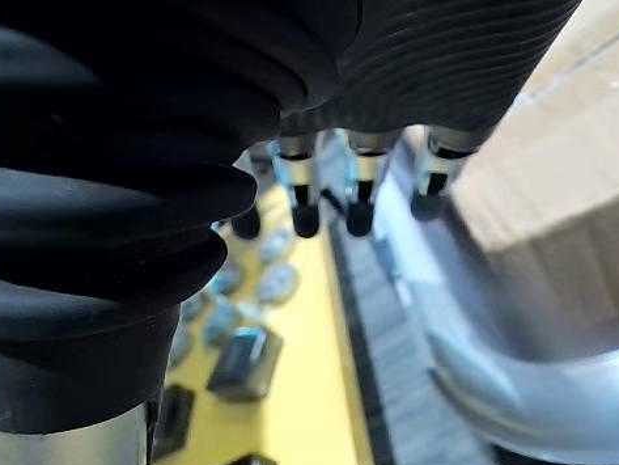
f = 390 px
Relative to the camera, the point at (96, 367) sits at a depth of 61 mm.
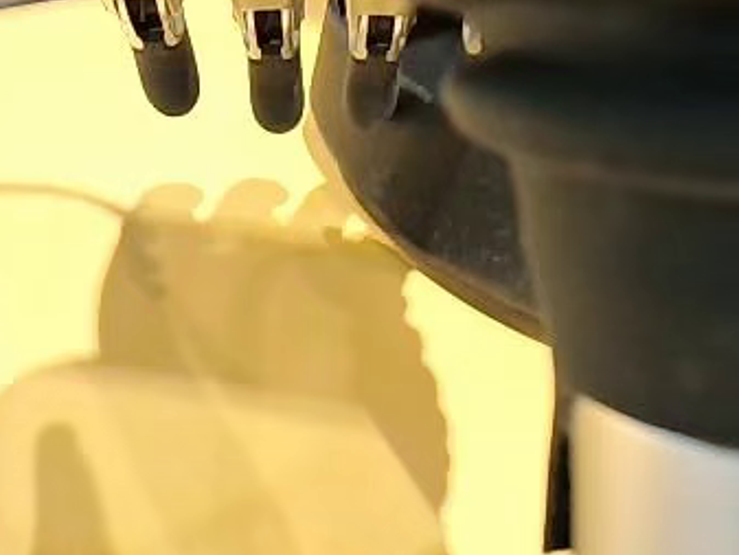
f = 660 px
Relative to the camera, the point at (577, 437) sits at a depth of 72 mm.
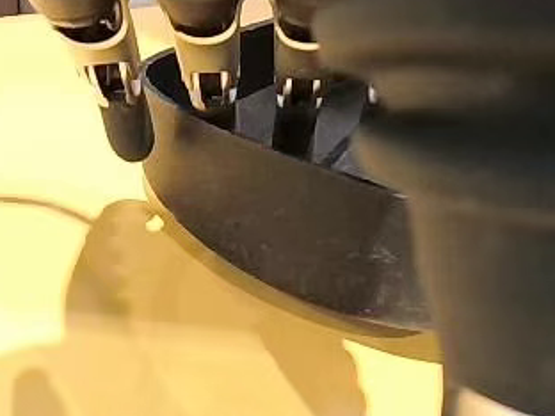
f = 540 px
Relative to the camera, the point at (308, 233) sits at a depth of 138 mm.
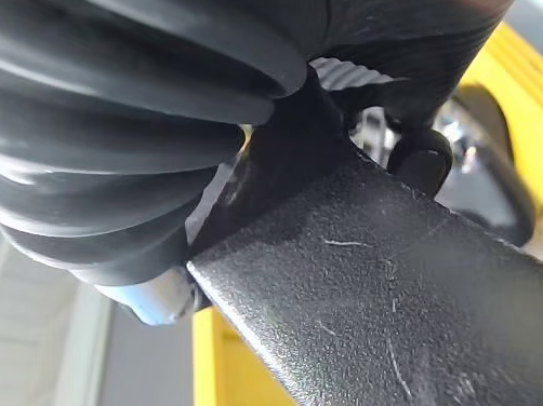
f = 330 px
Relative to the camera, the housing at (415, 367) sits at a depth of 54 mm.
